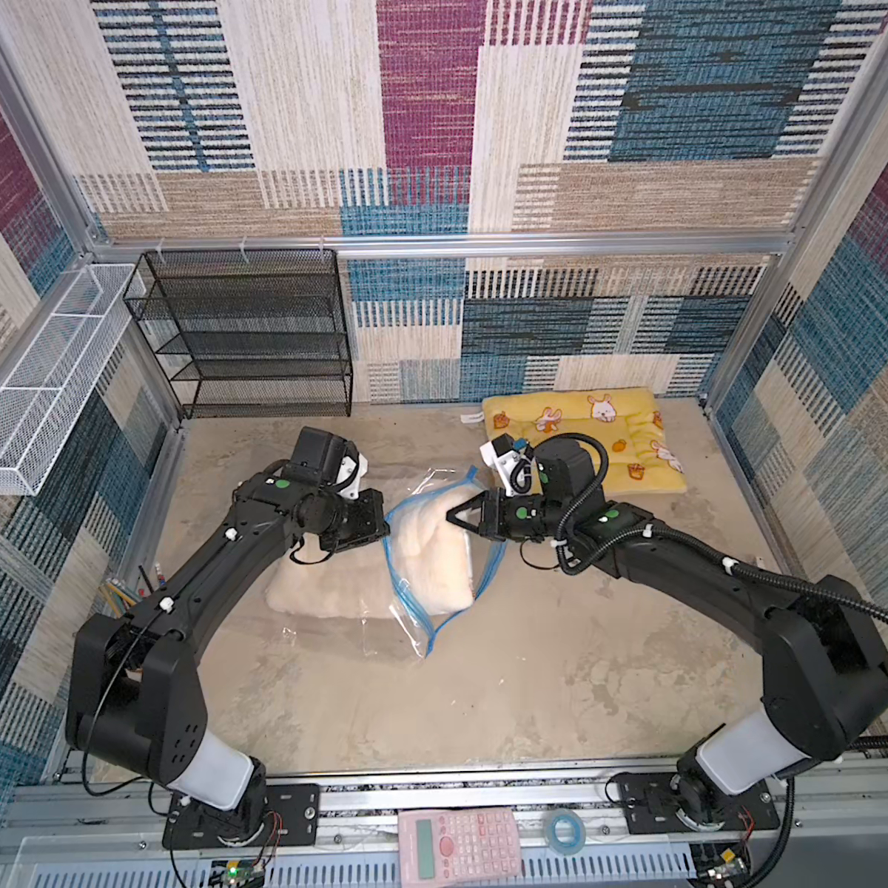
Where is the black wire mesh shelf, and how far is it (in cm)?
(238, 334), 110.8 cm
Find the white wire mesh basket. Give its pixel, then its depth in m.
(17, 441), 0.719 m
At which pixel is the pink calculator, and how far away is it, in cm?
(435, 846), 71.5 cm
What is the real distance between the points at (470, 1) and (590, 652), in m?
0.920
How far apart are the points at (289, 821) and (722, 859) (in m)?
0.560
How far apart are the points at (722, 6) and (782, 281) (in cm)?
47.0
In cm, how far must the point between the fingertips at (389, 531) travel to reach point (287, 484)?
26.0
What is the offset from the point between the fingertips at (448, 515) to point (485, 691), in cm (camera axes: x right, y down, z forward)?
5.6, 27.1, 3.0
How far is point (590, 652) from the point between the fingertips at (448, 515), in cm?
32.4
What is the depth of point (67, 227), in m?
0.898
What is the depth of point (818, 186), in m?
0.884
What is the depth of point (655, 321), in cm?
111.3
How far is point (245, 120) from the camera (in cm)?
80.9
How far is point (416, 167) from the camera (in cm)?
86.6
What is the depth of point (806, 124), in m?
0.832
